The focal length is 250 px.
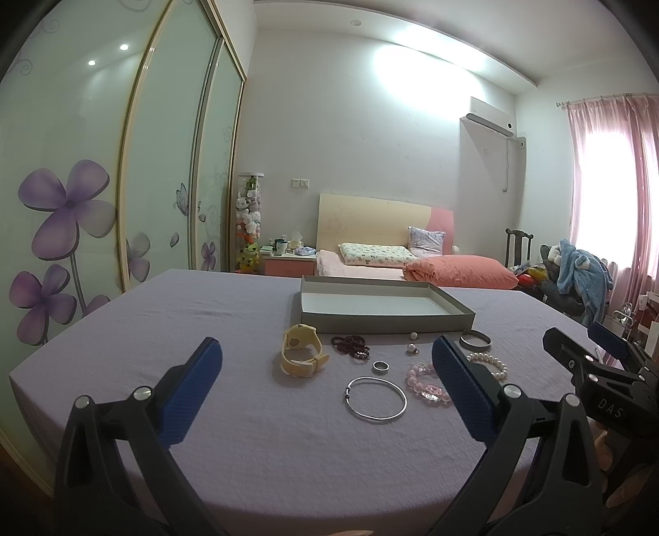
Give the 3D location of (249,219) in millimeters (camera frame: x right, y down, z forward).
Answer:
(-717, -448, 2190)

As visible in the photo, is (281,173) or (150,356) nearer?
(150,356)

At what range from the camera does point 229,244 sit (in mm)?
2348

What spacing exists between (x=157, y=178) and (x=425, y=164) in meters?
2.461

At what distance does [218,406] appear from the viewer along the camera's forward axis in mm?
215

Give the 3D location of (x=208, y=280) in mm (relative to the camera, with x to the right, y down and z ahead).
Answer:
(-303, 28, 587)

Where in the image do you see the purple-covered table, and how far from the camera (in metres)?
(165, 330), 0.336 metres

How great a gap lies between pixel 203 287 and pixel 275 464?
0.469 metres

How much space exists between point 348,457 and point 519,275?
2634 millimetres

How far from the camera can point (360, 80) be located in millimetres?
2130

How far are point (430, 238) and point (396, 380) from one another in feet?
7.803

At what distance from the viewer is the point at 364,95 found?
218.2 centimetres

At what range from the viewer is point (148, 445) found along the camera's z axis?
0.040 metres

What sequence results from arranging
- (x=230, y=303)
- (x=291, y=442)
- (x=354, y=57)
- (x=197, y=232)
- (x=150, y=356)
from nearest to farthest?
(x=291, y=442) < (x=150, y=356) < (x=230, y=303) < (x=197, y=232) < (x=354, y=57)

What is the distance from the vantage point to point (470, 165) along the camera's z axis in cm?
245.5

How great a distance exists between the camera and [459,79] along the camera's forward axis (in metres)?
2.159

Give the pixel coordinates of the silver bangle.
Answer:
[376,398]

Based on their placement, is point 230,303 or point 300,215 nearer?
point 230,303

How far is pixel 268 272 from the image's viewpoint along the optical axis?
2196mm
